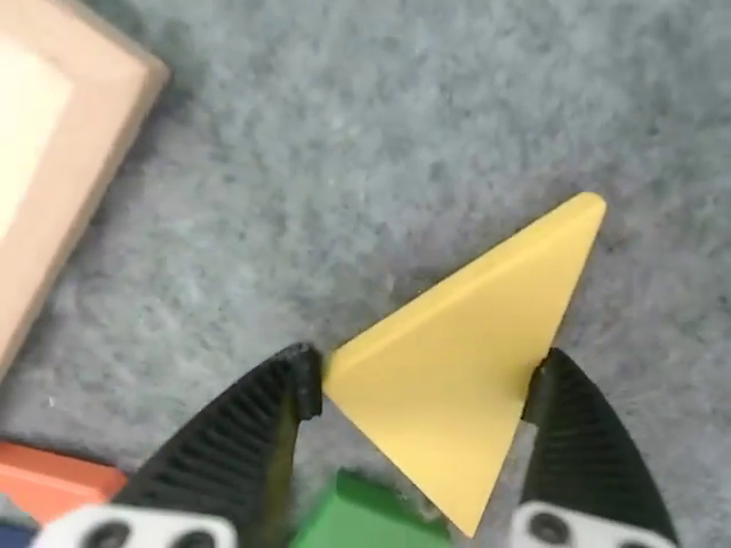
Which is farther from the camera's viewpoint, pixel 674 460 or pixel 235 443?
pixel 674 460

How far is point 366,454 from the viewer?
0.14 metres

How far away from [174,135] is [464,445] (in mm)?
96

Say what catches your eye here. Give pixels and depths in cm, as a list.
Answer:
- yellow triangle [479,330]: 11.2 cm

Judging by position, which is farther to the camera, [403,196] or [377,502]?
[377,502]

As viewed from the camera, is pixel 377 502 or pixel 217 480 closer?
pixel 217 480

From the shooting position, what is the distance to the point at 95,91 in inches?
3.64

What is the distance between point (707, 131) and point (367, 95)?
0.07m

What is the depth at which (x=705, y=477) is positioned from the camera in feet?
0.47

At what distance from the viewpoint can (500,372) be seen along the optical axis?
0.12 metres

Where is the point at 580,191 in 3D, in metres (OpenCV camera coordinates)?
(0.044, -0.018, 0.110)

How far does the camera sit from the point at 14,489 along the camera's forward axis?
135 mm

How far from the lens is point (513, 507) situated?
14.6 centimetres

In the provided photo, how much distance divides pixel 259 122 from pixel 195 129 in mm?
13

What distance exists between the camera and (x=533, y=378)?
0.12 m

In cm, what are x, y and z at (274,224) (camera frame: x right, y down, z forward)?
(-2.2, -1.1, 11.4)

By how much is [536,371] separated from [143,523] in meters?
0.08

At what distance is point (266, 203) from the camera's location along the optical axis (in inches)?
4.41
